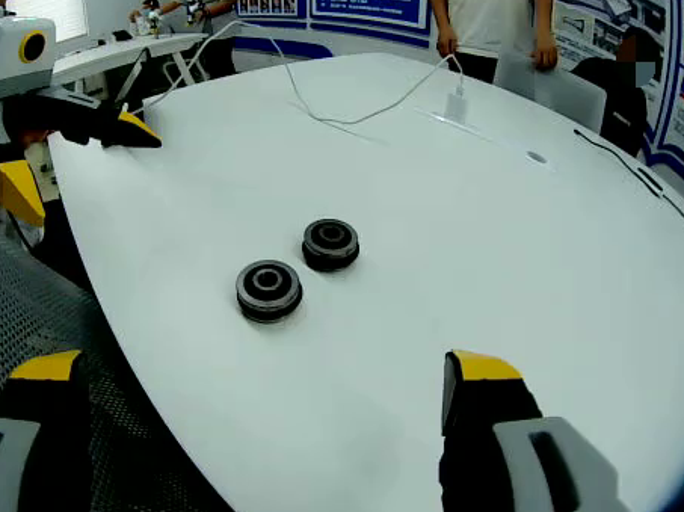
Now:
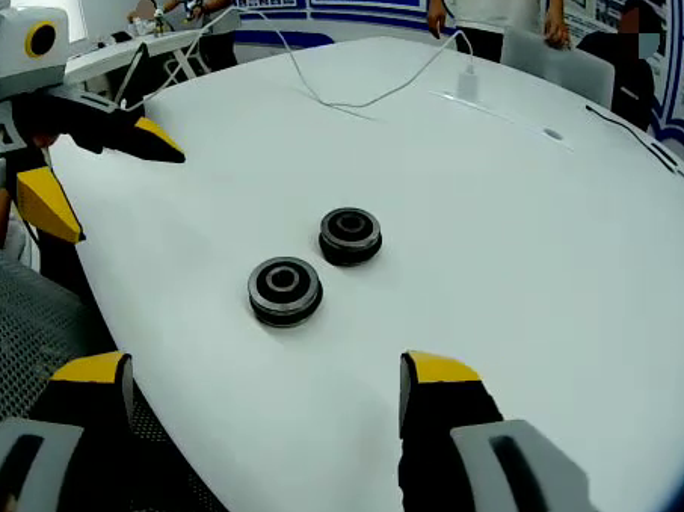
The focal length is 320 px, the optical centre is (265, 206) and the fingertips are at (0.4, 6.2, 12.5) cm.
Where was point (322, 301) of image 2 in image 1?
[301, 301]
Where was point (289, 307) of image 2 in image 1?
[272, 304]
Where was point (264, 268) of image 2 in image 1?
[251, 269]
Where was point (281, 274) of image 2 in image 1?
[266, 275]
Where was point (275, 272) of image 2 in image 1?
[261, 273]
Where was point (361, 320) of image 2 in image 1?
[338, 320]
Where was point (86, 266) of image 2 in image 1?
[84, 257]
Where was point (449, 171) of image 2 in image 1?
[430, 189]
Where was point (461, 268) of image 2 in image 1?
[435, 277]
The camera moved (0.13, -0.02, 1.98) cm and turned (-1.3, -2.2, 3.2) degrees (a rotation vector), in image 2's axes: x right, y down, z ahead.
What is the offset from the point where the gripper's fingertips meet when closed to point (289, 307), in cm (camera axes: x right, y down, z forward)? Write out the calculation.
Match in image 1: (272, 304)
Lens distortion: too large to triangulate
Depth by eye ≈ 16.8 cm
Right of the camera ≈ 1.3 cm
Down from the camera ≈ 5.5 cm
From the fingertips = (right, down, depth) - fingertips = (1.3, 5.5, 16.8) - (0.4, 6.2, 12.5) = (0.9, -0.7, 4.3) cm
Between the fingers? no
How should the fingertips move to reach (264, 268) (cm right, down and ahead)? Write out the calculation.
Match in image 1: (251, 269)
Lens distortion: small
With the camera's turn undone = (251, 269) rotated by (1.3, 2.2, -3.2) degrees = (267, 262)
Parallax in y = 262 - 268 = -6 px, too small to triangulate
Depth by eye ≈ 19.3 cm
Right of the camera = (x - centre x) * depth / focal length = (264 - 265) * 19.3 / 320 = -0.1 cm
Down from the camera = (y - centre y) * depth / focal length = (268 - 206) * 19.3 / 320 = 3.7 cm
From the fingertips = (right, down, depth) - fingertips = (-0.1, 3.7, 19.3) - (0.4, 6.2, 12.5) = (-0.5, -2.5, 6.8) cm
Between the fingers? no
